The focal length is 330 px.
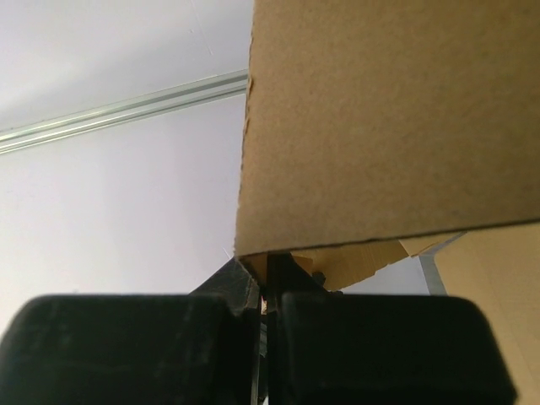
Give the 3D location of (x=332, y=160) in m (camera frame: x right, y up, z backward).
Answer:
(0.015, 0.010, -0.080)

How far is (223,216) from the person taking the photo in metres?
0.59

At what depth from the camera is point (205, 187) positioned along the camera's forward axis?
592 mm

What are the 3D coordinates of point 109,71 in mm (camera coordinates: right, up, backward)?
(-235, 189, -474)

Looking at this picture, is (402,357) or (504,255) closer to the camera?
(402,357)

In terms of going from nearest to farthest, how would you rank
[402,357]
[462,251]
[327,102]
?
1. [402,357]
2. [327,102]
3. [462,251]

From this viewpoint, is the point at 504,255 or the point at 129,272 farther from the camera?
the point at 129,272

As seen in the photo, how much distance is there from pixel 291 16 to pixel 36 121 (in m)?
0.63

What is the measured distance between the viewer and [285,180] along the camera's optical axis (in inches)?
3.30

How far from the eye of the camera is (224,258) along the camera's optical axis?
1.909 ft

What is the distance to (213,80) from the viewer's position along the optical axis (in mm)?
573

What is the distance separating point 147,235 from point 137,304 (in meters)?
0.59

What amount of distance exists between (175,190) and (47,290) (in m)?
0.29

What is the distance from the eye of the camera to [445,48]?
0.07 m

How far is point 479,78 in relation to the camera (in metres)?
0.07

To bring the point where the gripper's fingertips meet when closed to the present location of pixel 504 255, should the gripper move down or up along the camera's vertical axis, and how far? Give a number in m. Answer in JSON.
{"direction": "down", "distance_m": 0.029}

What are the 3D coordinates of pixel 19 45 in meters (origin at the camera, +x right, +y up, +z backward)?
(-0.294, 0.183, -0.382)

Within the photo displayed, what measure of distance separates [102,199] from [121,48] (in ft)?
0.91

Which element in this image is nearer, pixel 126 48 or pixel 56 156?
pixel 126 48

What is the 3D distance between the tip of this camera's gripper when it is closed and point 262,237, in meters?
0.07

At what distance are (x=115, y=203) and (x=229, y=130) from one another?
0.24 m

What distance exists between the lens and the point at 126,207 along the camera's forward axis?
0.59m

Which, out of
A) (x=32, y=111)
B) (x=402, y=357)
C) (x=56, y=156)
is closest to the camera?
(x=402, y=357)

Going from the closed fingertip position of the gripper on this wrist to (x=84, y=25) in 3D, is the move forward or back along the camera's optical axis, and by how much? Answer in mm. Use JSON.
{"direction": "forward", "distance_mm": 228}

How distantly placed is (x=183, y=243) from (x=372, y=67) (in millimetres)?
545

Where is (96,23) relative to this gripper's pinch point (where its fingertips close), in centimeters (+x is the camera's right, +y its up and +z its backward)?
(-20.0, 22.6, -23.0)

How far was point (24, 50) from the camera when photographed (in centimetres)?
39.3
